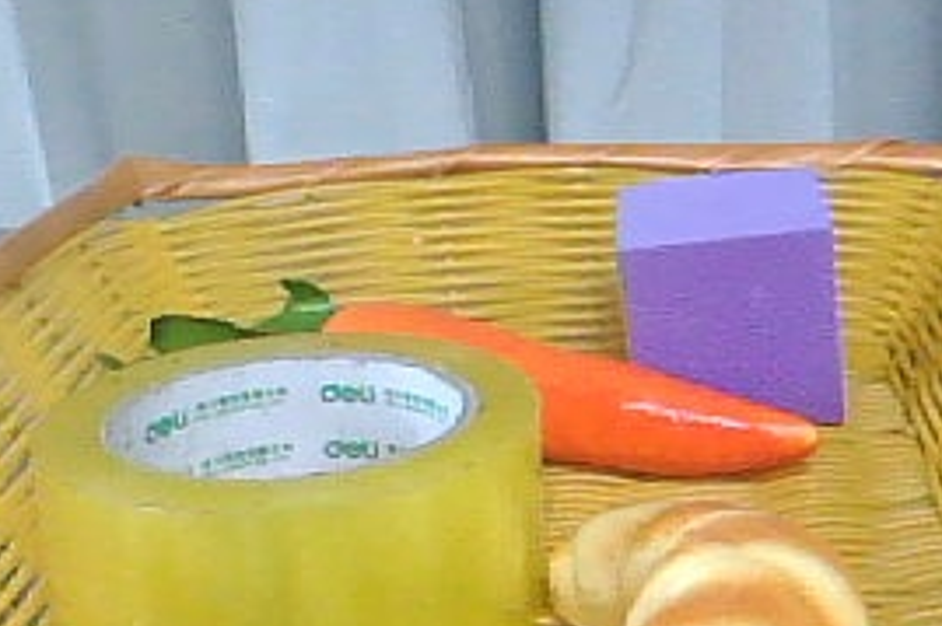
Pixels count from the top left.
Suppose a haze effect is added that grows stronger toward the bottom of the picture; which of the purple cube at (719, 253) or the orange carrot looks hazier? the orange carrot
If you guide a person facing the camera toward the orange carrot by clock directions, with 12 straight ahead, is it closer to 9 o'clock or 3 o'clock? 9 o'clock
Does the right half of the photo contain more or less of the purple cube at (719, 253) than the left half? more
